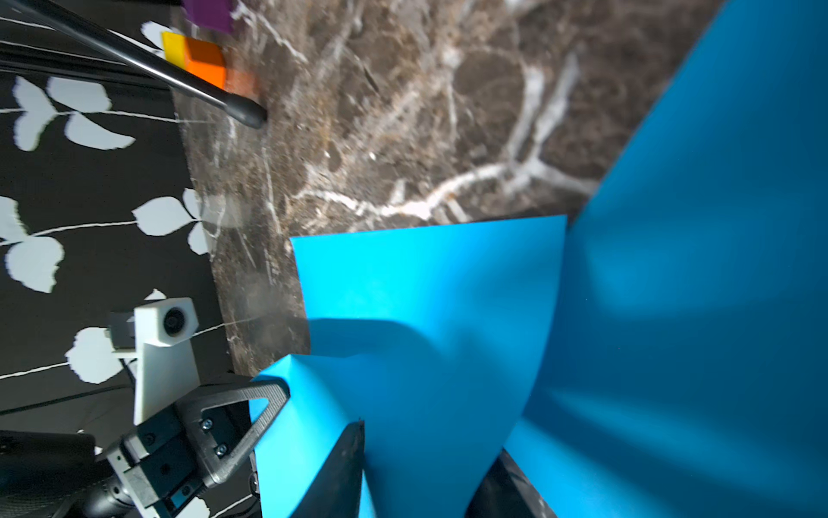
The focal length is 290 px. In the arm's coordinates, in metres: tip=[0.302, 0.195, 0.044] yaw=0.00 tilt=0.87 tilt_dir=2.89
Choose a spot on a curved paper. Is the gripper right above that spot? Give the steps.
Curved paper: pixel (448, 313)
Where the gripper would land: (477, 383)
Gap right in the picture ≈ -0.015 m
Gap up in the picture ≈ 0.024 m
Picture right, in the arm's axes = (cos(yaw), sin(yaw)) = (cos(0.00), sin(0.00)) = (1.000, 0.000)
Picture up, in the arm's axes = (-sin(yaw), cos(yaw)) = (0.000, 1.000)
Move = gap right × picture right + gap up × picture up = -0.015 × (1.000, 0.000) + 0.024 × (0.000, 1.000) = (-0.015, 0.024) m
Goal = tip + move = (0.302, 0.195) + (-0.015, 0.024) = (0.287, 0.219) m
Distance to move = √((-0.015)² + 0.024²) = 0.028 m
Lined up (within 0.02 m)? 0.028 ≥ 0.02, so no
